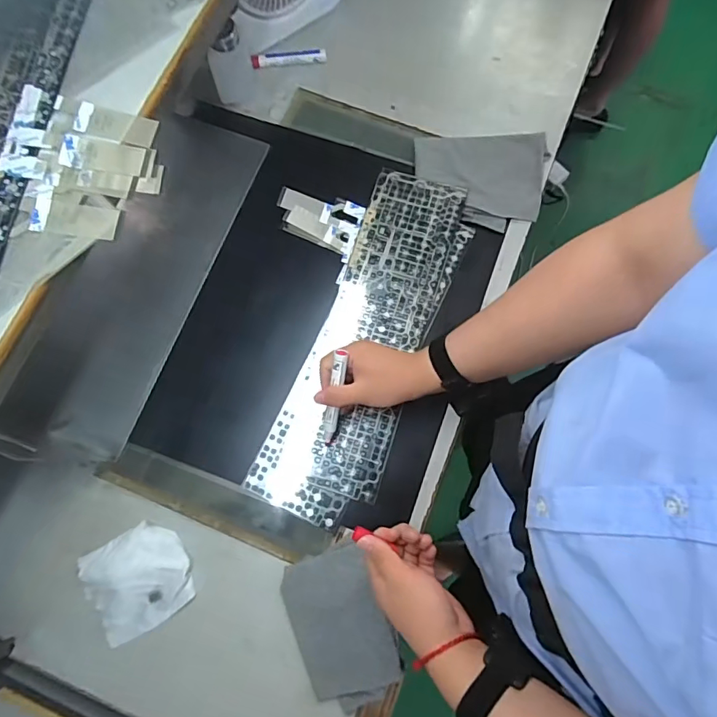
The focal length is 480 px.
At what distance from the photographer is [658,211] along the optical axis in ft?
1.176

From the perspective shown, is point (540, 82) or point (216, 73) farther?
point (540, 82)

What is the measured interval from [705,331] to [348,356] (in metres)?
0.343

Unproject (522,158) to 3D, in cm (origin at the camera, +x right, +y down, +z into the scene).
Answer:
(23.7, -28.8, 69.1)

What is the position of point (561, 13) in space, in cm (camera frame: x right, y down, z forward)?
(32.7, -55.6, 77.3)

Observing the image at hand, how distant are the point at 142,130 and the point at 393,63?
47.6 cm

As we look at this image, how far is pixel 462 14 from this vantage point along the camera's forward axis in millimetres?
763

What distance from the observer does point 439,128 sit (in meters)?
0.715

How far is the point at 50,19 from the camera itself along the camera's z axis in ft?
1.370

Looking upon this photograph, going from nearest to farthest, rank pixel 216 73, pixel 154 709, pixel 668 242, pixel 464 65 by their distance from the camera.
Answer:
pixel 668 242 → pixel 154 709 → pixel 216 73 → pixel 464 65

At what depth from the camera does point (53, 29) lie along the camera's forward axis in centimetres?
41.5

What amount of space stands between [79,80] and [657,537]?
1.792ft

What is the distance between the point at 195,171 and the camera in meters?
0.677

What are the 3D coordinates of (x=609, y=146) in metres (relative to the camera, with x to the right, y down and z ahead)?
(0.992, -0.836, 1.894)

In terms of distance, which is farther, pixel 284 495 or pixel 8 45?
pixel 284 495

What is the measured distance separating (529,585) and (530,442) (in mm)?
119

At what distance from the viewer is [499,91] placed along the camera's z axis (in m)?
0.745

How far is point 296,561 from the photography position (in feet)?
1.813

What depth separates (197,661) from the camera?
1.743 ft

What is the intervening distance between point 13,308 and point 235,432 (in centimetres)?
30.8

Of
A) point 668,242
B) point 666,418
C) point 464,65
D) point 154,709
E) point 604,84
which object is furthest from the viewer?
point 604,84

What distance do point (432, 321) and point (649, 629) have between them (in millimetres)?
412

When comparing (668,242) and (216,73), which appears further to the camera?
(216,73)
